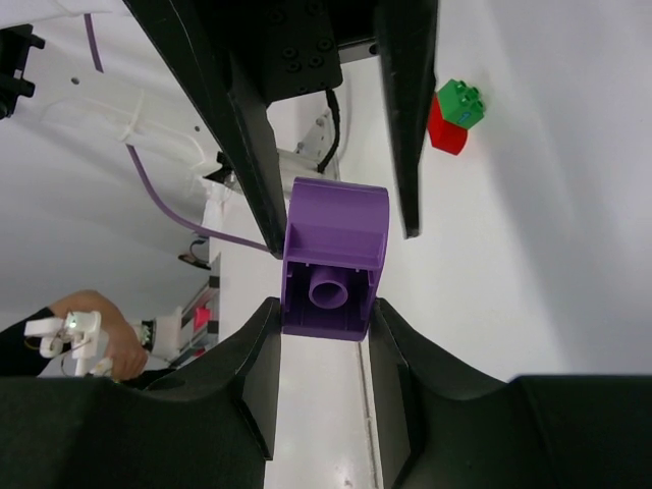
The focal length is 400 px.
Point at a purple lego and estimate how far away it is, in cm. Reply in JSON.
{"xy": [338, 221], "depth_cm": 12.6}
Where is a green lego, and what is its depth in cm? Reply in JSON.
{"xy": [460, 101], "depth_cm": 34.0}
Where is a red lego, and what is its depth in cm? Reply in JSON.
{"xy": [446, 137], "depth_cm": 35.5}
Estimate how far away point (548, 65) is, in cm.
30.3
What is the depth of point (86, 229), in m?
1.358
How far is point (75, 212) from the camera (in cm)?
127.1
